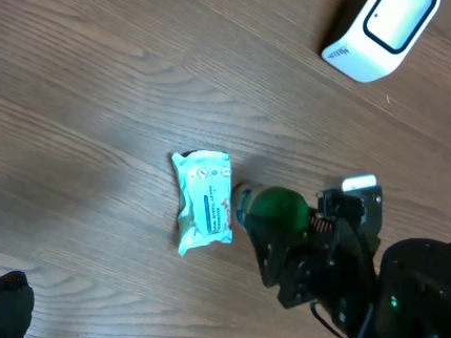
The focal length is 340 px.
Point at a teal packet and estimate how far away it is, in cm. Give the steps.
Position in the image: (203, 171)
Opposite edges: (200, 151), (207, 243)
Apparent span = sqrt((207 - 200)**2 + (243 - 151)**2) = 92 px
Actual span ~ 11.5 cm
Depth = focal length * actual span / apparent span = 340 * 11.5 / 92 = 42.5 cm
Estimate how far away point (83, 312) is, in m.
0.414
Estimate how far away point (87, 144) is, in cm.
40.4
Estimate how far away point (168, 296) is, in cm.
44.2
